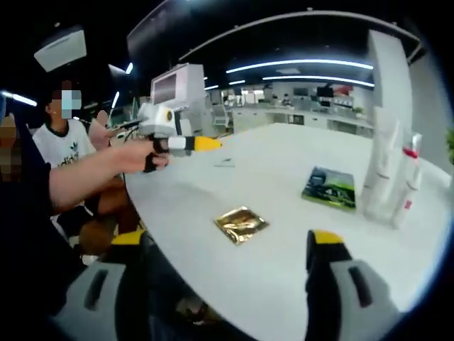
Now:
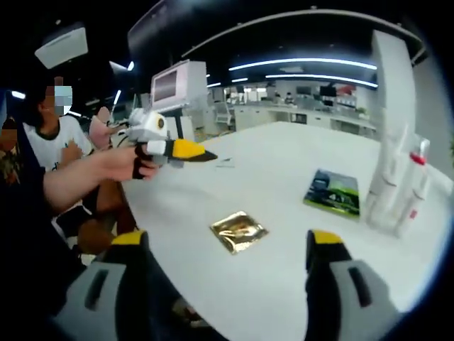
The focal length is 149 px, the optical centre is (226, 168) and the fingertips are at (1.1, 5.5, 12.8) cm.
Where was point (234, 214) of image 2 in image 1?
[236, 208]
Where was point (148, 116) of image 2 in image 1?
[157, 110]
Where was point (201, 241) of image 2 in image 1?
[205, 234]
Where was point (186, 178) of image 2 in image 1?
[189, 176]
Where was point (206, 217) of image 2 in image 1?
[209, 211]
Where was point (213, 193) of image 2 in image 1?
[215, 190]
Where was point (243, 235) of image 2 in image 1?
[245, 227]
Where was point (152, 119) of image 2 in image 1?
[162, 113]
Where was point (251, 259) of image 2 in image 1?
[254, 251]
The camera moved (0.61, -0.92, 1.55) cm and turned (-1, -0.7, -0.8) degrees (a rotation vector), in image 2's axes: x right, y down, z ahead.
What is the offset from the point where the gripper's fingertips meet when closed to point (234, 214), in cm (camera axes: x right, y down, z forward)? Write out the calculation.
Same point in image 1: (236, 208)
Lens distortion: small
Without the rotation = (236, 208) rotated by (1, 0.7, 0.8) degrees = (237, 205)
Shift in y = 205 - 214 = -9 px, too small to triangulate
Estimated depth ≈ 23.4 cm
Right of the camera ≈ 1.3 cm
Down from the camera ≈ 7.4 cm
Offset = (right, down, depth) - fingertips = (1.3, 7.4, 23.4) - (1.1, 5.5, 12.8) = (0.2, 1.9, 10.6) cm
Between the fingers? no
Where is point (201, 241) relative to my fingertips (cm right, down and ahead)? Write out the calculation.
Same point in image 1: (205, 234)
Lens distortion: too large to triangulate
Estimated depth ≈ 18.7 cm
Right of the camera ≈ -3.5 cm
Down from the camera ≈ 10.2 cm
Offset = (right, down, depth) - fingertips = (-3.5, 10.2, 18.7) - (1.1, 5.5, 12.8) = (-4.6, 4.7, 5.9) cm
Between the fingers? no
